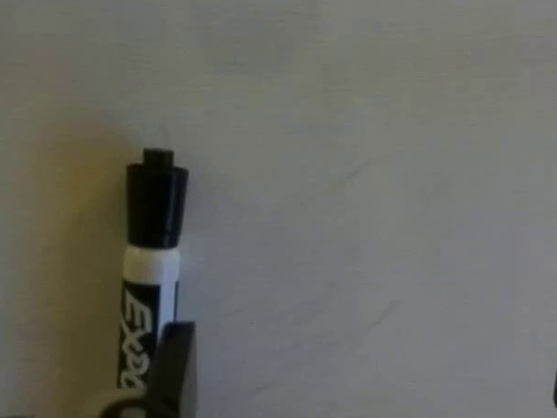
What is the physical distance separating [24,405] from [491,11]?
19.8cm

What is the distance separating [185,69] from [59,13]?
0.130 ft

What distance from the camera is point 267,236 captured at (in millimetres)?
222

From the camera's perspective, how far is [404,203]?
22.8cm

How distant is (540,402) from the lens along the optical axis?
0.827ft

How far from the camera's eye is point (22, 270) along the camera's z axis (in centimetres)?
21.1

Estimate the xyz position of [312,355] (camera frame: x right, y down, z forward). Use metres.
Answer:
(0.012, 0.051, 0.233)

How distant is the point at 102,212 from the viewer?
212 millimetres

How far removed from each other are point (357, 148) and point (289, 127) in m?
0.024

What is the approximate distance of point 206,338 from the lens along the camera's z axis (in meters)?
0.226

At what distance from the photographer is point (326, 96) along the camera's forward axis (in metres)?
0.217

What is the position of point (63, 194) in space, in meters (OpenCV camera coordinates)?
(-0.067, -0.004, 0.209)

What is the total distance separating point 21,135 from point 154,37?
50 millimetres

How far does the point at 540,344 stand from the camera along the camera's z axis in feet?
0.810

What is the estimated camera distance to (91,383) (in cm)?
22.2

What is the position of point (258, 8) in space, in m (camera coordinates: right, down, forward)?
(-0.006, -0.060, 0.209)

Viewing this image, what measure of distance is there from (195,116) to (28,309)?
82 mm

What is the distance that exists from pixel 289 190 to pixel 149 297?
2.23 inches
